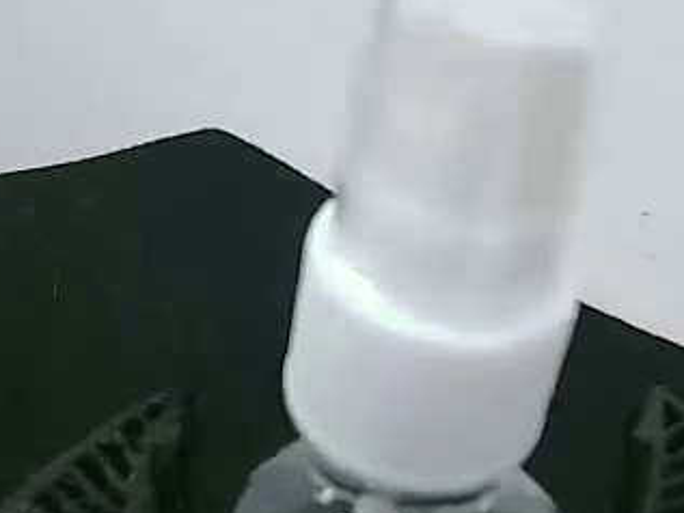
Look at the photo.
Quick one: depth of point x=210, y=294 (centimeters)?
33cm

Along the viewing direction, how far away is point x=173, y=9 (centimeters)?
50cm

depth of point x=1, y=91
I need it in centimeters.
62cm

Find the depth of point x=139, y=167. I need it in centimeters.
41cm

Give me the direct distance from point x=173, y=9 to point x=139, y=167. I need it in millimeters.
124mm

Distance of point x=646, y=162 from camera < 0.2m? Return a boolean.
false

